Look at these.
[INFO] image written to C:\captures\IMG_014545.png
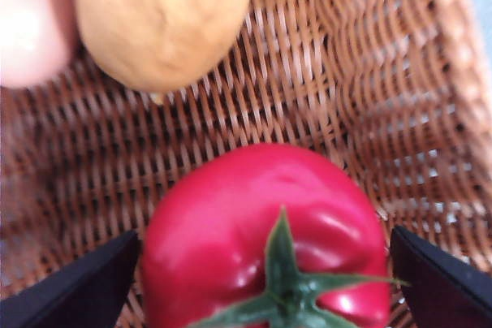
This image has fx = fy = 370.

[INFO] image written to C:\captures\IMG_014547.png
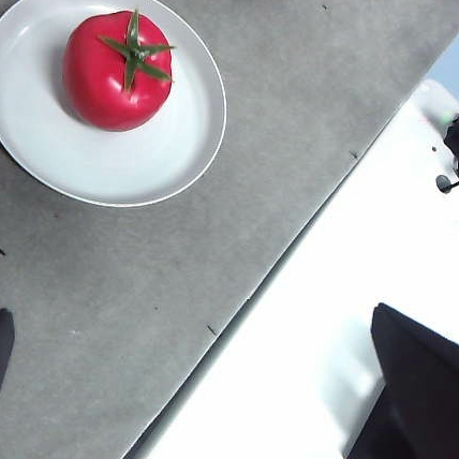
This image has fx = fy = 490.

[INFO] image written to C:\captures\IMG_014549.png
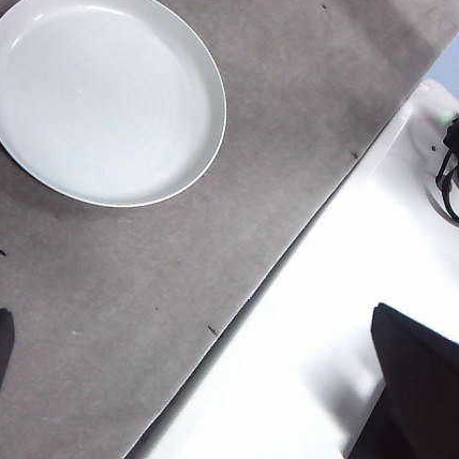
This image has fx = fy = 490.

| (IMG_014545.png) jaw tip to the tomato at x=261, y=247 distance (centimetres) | 3 |
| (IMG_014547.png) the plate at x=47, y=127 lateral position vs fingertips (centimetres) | left: 11 |
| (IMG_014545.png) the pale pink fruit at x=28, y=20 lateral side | left |
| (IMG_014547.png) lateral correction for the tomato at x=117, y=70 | left |
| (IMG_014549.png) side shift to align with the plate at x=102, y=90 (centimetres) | left: 7 |
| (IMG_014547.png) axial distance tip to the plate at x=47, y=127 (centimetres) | 25 |
